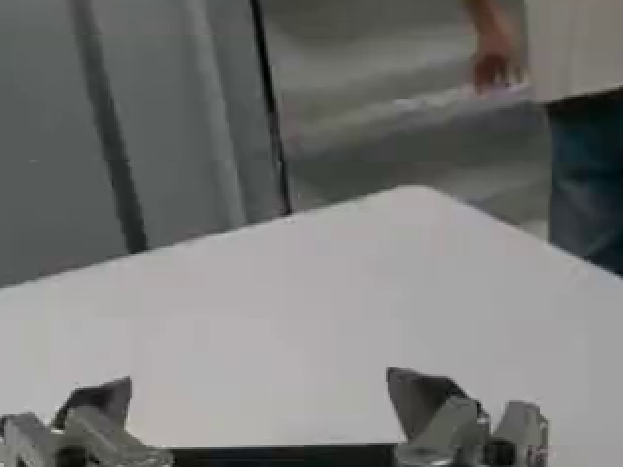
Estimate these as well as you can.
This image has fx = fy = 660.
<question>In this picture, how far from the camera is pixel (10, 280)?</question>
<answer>1812 mm from the camera.</answer>
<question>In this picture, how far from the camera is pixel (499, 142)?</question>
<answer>1842 mm from the camera.</answer>
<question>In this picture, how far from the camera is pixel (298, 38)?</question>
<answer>1647 mm from the camera.</answer>
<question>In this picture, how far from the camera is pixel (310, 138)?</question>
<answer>1287 mm from the camera.</answer>
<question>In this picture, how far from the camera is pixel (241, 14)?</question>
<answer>1258 mm from the camera.</answer>
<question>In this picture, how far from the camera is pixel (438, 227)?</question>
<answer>605 mm from the camera.</answer>
